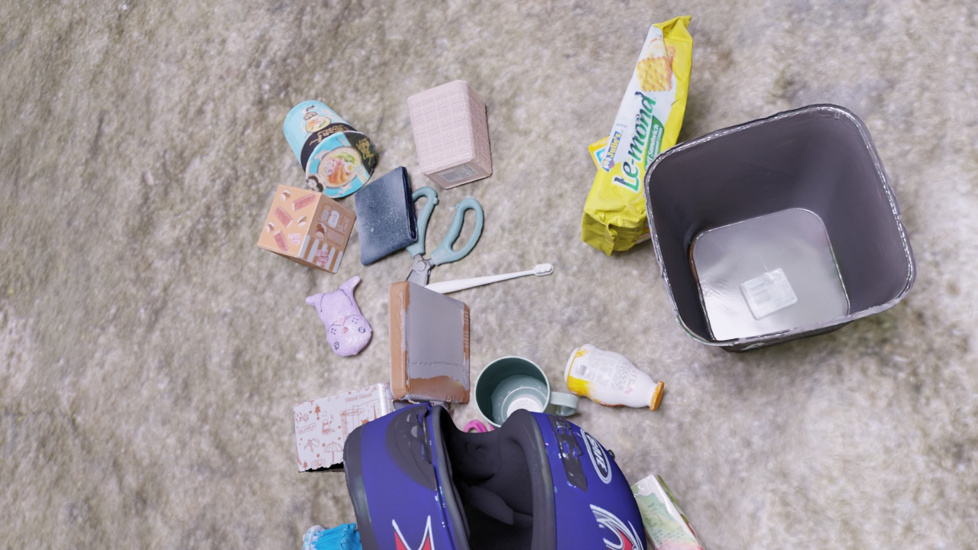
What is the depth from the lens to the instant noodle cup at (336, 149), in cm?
101.5
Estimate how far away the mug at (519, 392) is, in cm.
80.6
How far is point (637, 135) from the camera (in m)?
0.74
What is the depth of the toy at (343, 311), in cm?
96.7
